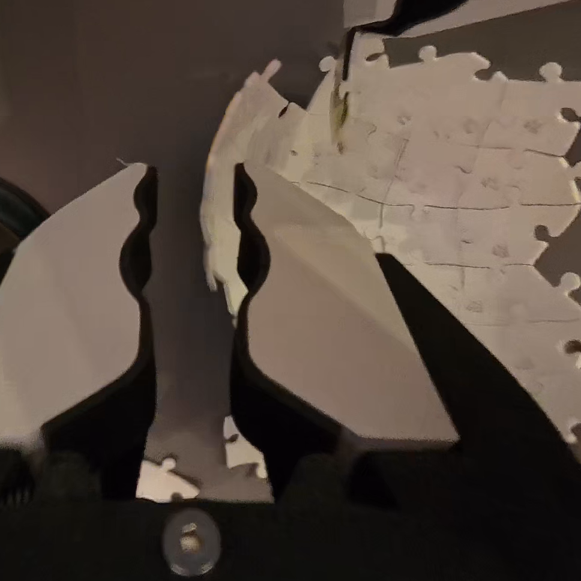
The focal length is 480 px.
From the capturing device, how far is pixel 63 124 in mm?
156

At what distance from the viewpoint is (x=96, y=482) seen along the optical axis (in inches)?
2.28

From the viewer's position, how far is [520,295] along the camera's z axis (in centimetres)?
18.0

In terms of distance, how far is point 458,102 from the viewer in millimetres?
169

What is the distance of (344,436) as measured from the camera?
0.228 ft

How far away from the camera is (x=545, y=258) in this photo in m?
0.27

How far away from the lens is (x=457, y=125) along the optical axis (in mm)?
172

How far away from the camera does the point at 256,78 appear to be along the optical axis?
0.458 feet
